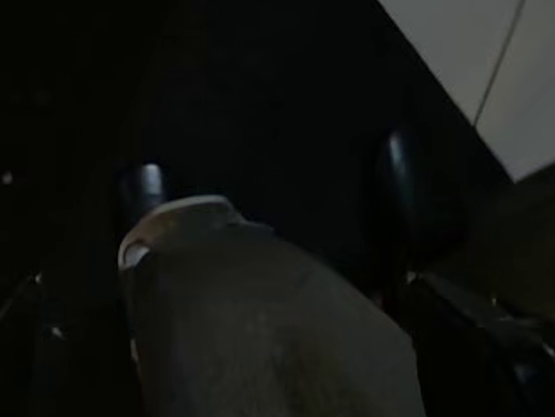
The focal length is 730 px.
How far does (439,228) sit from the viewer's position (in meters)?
0.62

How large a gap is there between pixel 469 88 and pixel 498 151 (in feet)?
0.21

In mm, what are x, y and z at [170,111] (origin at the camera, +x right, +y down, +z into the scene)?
(-92, -83, 622)

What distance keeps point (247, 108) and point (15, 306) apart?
55.3 centimetres

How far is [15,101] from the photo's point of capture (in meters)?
0.59

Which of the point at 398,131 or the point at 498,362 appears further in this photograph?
the point at 398,131

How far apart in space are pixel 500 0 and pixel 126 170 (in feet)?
1.23

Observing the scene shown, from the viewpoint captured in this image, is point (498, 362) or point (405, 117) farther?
point (405, 117)

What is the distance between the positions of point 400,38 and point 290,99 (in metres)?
0.11

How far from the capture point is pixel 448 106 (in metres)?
0.68

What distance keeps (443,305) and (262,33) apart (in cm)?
56.2

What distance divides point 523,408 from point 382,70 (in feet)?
1.98

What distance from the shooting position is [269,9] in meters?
0.64

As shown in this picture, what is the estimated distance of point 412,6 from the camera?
680 mm

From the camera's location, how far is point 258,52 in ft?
2.10

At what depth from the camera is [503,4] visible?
0.70m

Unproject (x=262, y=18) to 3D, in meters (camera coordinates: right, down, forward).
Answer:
(-0.015, -0.165, 0.640)

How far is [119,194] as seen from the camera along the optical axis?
1.994 feet

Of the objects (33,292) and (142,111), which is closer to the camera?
(33,292)

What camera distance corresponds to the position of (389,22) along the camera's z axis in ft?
2.19

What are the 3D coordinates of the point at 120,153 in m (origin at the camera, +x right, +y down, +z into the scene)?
(-0.134, -0.047, 0.611)
